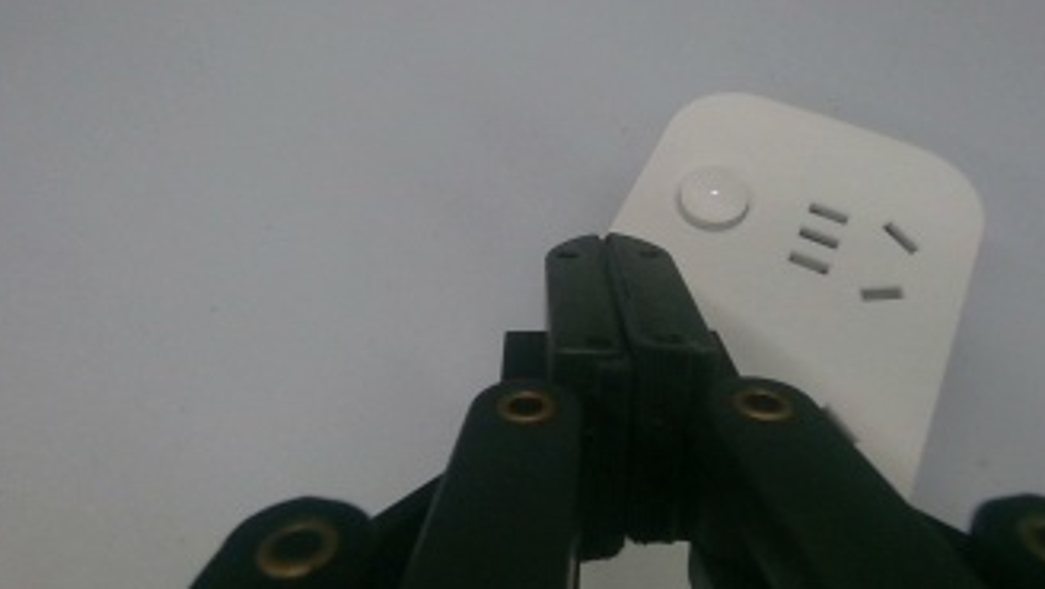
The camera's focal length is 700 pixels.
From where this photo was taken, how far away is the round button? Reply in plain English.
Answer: About 145 millimeters from the camera.
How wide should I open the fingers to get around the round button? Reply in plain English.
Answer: 14 millimeters
